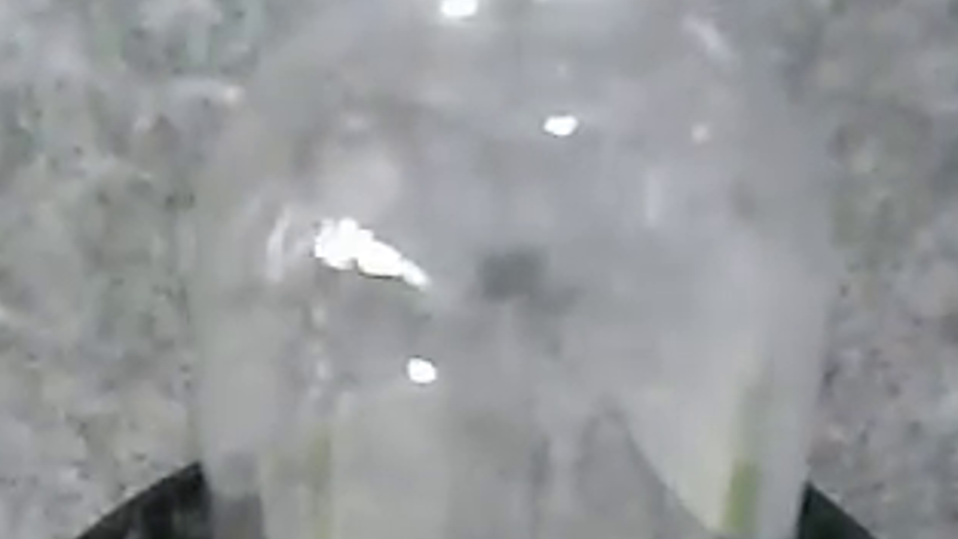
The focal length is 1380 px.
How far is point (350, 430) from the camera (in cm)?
11.8
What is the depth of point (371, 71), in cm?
10.8
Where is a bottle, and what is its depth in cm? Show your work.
Location: (512, 283)
Endpoints: (200, 373), (818, 373)
Apparent size = 818 - 200 = 618 px
Physical size ≈ 5.4 cm
Depth = focal length × physical size / apparent size = 1380 × 5.4 / 618 = 12.1 cm
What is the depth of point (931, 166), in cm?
11.9
